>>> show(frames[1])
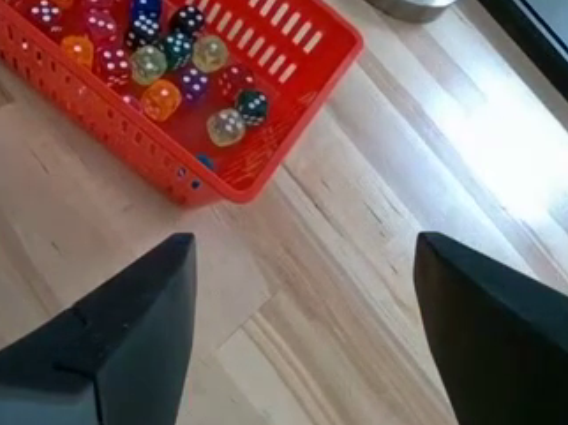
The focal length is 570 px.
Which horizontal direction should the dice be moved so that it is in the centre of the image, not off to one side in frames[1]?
right
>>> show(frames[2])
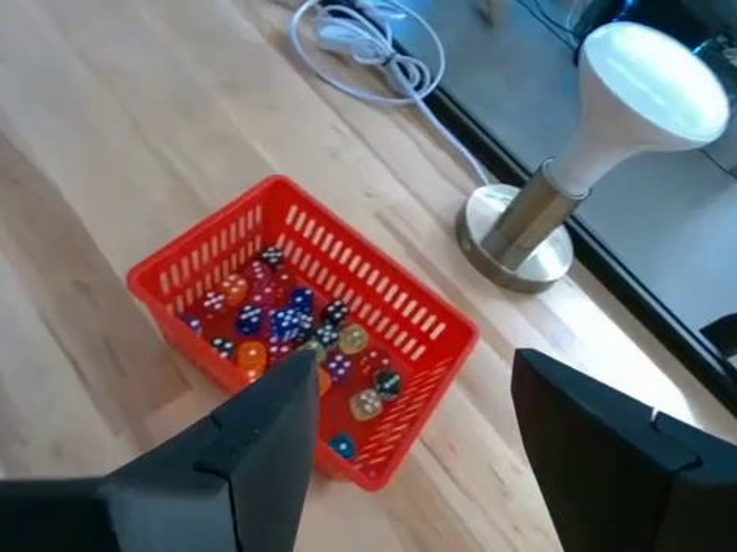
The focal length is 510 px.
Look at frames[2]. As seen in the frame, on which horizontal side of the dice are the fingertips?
right
